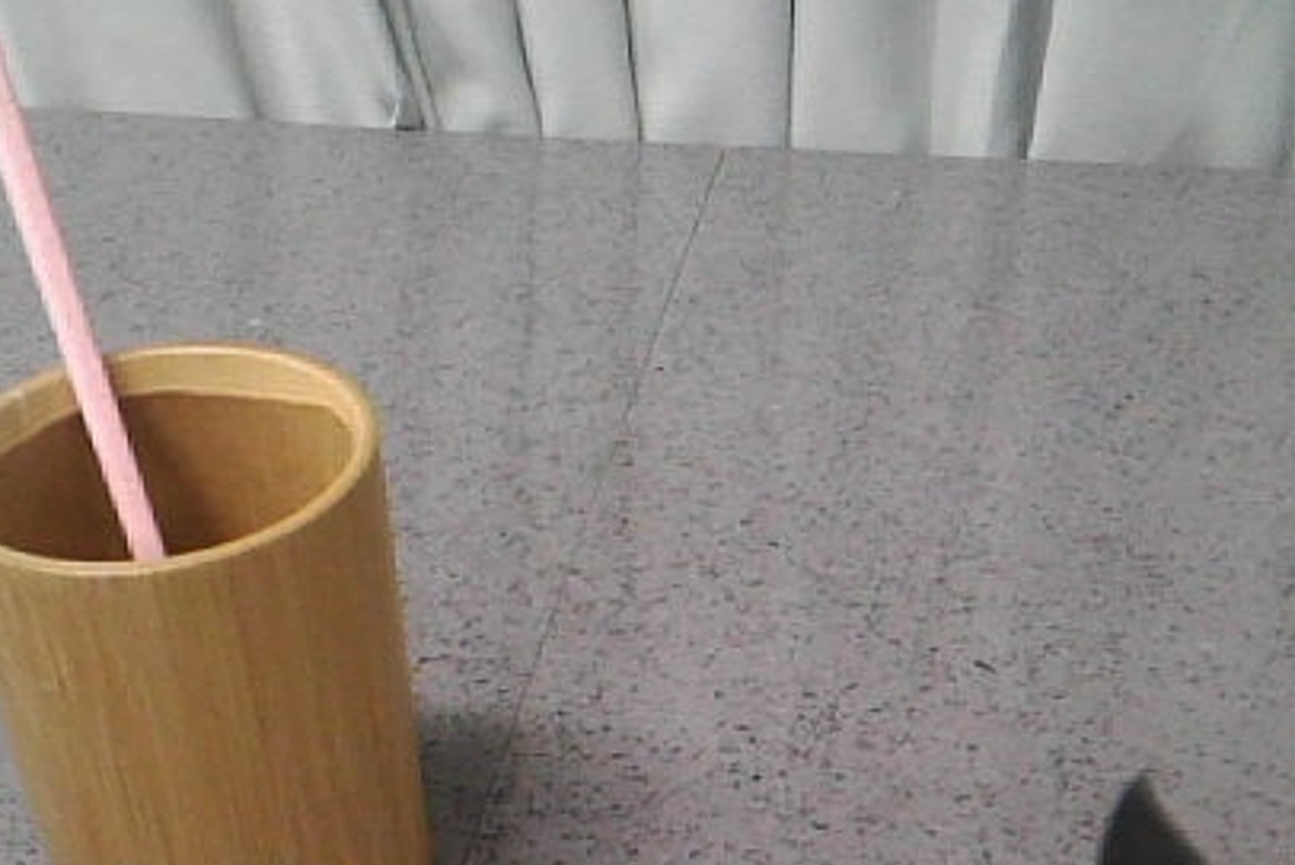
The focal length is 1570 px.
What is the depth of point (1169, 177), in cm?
69.6
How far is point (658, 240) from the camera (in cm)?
66.2
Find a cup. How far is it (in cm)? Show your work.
Position in the image: (205, 703)
Edges: (16, 762), (402, 630)
Apparent size = √((402 - 16)² + (762 - 630)²) = 408 px
True size ≈ 7.7 cm
Distance from the camera = focal length · true size / apparent size = 1570 · 7.7 / 408 = 29.6 cm
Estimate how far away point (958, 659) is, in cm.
43.9
